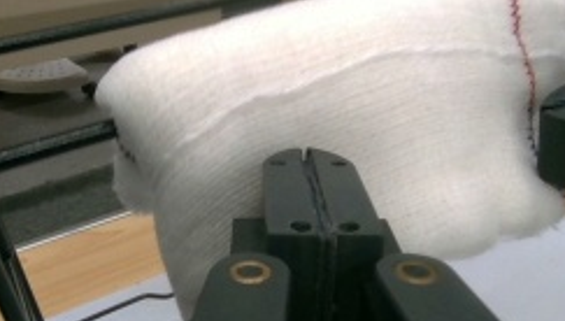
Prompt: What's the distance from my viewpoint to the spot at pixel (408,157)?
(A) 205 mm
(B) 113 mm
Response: (B) 113 mm

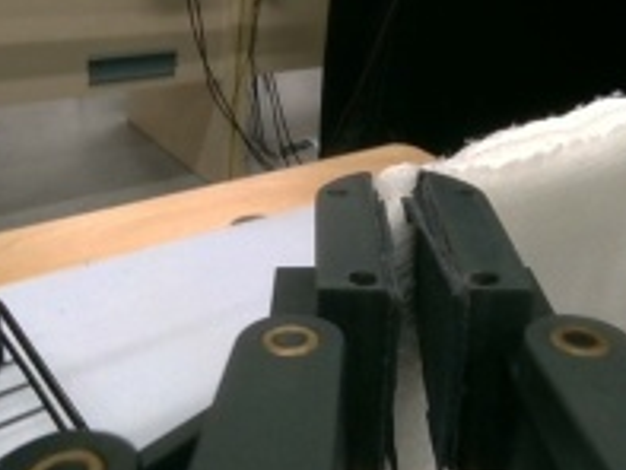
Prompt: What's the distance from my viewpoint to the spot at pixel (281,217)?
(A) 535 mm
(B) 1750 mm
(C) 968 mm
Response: (A) 535 mm

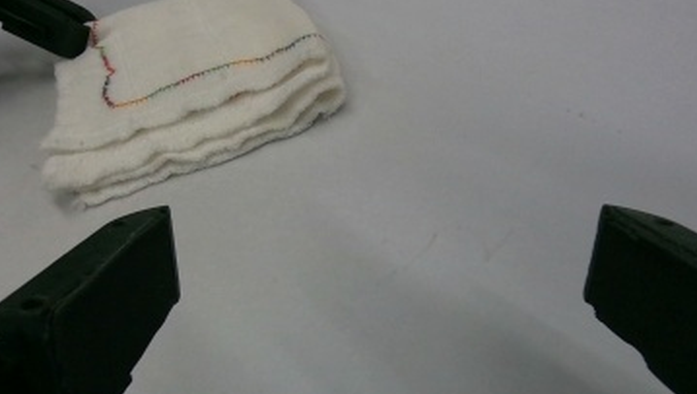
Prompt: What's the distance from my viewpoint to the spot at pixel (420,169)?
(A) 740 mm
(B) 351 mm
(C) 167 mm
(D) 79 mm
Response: (C) 167 mm

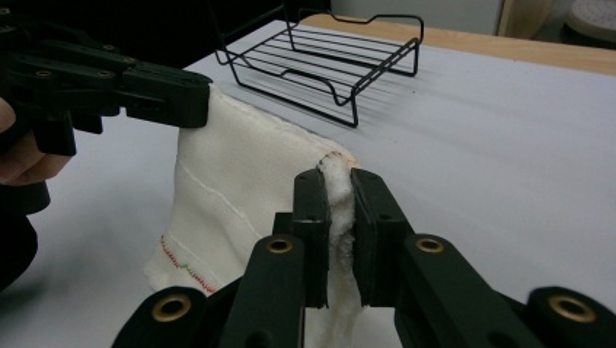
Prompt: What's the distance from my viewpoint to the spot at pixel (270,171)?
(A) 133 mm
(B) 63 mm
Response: (A) 133 mm

